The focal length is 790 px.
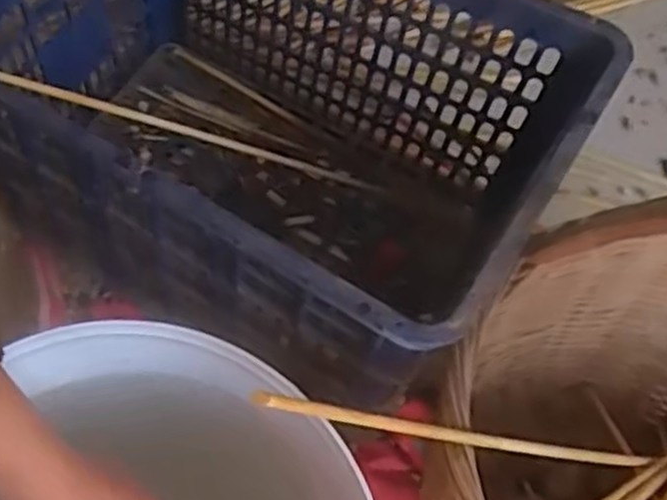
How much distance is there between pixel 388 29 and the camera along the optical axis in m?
0.800

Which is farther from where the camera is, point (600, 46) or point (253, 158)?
point (253, 158)

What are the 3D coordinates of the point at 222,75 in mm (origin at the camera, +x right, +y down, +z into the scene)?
(-147, -224, 1003)

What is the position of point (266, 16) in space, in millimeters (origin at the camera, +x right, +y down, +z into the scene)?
(-80, -261, 885)

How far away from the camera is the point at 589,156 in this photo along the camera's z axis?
1025 millimetres

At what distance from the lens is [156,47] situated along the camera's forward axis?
985 millimetres

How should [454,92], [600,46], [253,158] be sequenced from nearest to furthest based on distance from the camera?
[600,46] < [454,92] < [253,158]

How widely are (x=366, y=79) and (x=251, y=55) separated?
0.164 m

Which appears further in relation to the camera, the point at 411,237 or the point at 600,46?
the point at 411,237

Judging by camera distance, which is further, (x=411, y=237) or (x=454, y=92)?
(x=411, y=237)

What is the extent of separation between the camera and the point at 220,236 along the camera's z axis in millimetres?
604

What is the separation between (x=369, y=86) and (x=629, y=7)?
482mm

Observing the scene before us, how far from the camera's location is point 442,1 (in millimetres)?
746

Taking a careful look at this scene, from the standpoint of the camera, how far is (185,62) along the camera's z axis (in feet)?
3.273

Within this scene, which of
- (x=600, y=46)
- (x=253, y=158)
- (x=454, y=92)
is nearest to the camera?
(x=600, y=46)

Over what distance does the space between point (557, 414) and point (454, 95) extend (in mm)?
346

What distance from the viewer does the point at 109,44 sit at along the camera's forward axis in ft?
2.838

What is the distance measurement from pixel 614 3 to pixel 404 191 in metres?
0.454

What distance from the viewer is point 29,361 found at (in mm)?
463

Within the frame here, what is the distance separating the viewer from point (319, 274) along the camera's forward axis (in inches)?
21.95

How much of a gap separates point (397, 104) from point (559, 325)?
28.5 cm

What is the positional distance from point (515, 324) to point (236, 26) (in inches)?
18.37

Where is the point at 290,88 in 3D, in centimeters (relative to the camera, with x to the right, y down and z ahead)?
(-5.8, -19.5, 96.3)
